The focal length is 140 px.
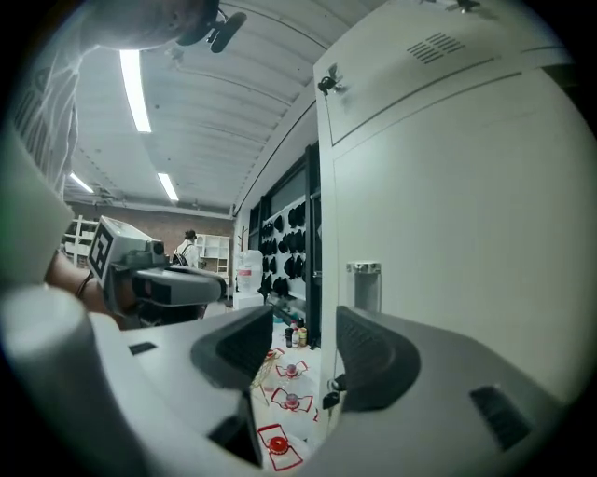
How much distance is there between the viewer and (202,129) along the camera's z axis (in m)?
1.41

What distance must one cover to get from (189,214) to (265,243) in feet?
9.88

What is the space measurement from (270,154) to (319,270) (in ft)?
5.71

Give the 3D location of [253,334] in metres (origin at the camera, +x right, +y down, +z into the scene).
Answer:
(-0.032, 0.063, 0.076)

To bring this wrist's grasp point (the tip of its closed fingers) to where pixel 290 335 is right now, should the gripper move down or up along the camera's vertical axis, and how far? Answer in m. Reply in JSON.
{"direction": "down", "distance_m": 0.916}

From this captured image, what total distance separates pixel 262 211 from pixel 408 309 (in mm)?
3013

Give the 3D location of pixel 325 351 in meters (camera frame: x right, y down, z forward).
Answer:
(0.031, 0.163, 0.165)

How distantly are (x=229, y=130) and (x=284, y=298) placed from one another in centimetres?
256.6

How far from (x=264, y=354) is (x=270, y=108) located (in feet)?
6.66

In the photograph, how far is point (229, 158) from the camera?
2.10 m

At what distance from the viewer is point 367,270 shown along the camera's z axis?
0.13 meters

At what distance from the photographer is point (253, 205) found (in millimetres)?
3478

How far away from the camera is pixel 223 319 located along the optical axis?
73 mm

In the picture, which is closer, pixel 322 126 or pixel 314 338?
pixel 322 126

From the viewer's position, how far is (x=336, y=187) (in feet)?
0.62

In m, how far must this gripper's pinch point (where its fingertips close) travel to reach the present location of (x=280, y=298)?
2.29

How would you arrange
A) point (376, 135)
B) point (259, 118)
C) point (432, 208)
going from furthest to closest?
point (259, 118) → point (376, 135) → point (432, 208)

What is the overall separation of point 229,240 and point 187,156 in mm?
2707

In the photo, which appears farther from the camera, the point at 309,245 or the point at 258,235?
the point at 258,235

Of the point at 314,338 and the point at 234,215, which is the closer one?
the point at 314,338

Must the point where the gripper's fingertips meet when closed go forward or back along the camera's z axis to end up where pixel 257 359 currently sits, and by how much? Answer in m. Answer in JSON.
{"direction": "back", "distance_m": 0.030}

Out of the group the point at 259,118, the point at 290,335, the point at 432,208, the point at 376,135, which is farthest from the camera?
the point at 259,118

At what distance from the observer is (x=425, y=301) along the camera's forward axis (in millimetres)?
86

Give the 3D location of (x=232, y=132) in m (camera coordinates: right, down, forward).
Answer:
(-0.980, -1.443, 1.572)

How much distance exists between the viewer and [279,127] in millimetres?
1542

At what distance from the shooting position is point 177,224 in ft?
11.00

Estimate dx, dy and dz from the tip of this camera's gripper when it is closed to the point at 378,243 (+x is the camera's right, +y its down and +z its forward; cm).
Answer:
(8.2, -4.6, 2.5)
